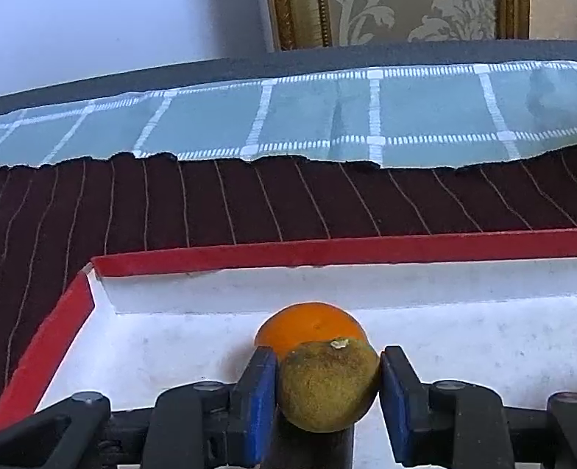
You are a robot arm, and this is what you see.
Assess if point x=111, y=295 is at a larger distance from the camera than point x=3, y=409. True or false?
True

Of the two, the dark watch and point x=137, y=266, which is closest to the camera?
I can't find the dark watch in this picture.

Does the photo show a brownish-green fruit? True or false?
True

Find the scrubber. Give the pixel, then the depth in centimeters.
I can't tell, because I don't see any scrubber.

